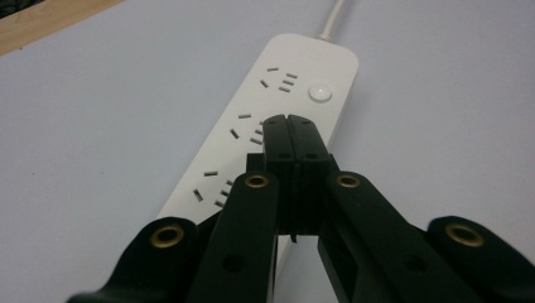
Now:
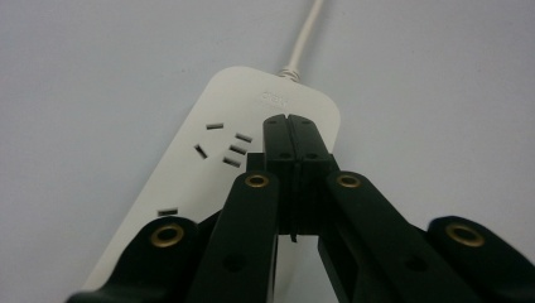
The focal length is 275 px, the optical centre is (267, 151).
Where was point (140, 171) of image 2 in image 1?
[219, 107]
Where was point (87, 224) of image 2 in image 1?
[187, 138]
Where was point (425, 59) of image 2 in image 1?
[437, 32]
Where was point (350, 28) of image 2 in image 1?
[374, 11]
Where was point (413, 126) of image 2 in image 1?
[421, 80]
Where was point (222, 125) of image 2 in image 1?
[277, 70]
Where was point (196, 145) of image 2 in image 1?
[260, 82]
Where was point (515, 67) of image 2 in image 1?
[518, 35]
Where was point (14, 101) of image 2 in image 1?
[135, 66]
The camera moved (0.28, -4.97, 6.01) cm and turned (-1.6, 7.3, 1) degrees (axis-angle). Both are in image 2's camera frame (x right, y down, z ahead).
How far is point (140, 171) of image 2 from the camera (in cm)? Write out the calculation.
In image 1: (219, 107)
Lens distortion: small
With the camera's turn undone = (219, 107) rotated by (1.6, -7.3, -1) degrees = (181, 99)
Disparity in y = 99 - 171 = -72 px
Pixels from centre = 99 - 151 = -52 px
Depth = (focal length · move down - pixels from centre · move ahead) / disparity = (275 · (-4.97) - (-52) · 6.01) / (-72) = (-1366.75 - (-312.52)) / (-72) = -1054.23 / (-72) = 14.6 cm
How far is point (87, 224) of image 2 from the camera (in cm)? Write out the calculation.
In image 1: (187, 138)
Lens distortion: small
With the camera's turn undone = (187, 138) rotated by (1.6, -7.3, -1) degrees = (147, 131)
Disparity in y = 131 - 224 = -93 px
Pixels from centre = 131 - 151 = -20 px
Depth = (focal length · move down - pixels from centre · move ahead) / disparity = (275 · (-4.97) - (-20) · 6.01) / (-93) = (-1366.75 - (-120.2)) / (-93) = -1246.55 / (-93) = 13.4 cm
